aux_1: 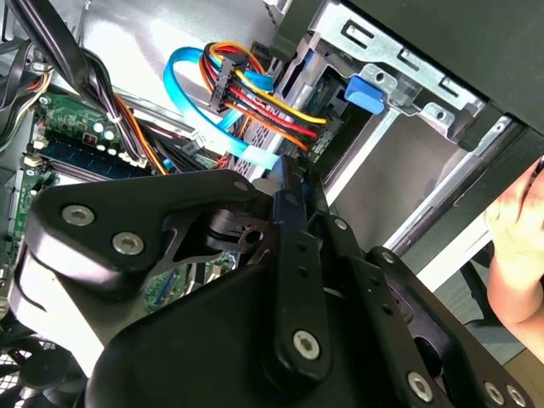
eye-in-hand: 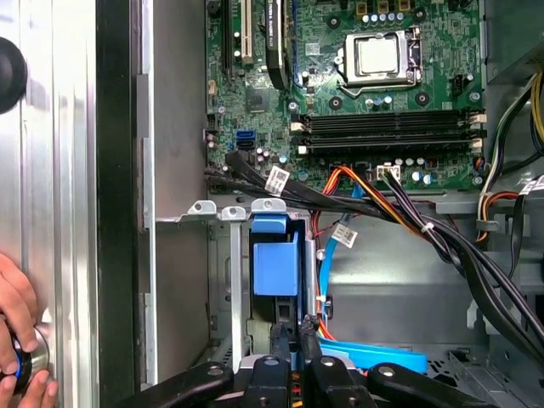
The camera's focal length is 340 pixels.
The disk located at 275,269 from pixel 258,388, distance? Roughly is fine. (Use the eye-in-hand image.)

74 millimeters

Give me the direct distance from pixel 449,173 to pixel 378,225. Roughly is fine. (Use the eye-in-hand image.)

75 millimeters

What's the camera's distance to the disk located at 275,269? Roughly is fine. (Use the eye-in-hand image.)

167 millimeters

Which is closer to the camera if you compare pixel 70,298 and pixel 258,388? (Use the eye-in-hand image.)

pixel 258,388

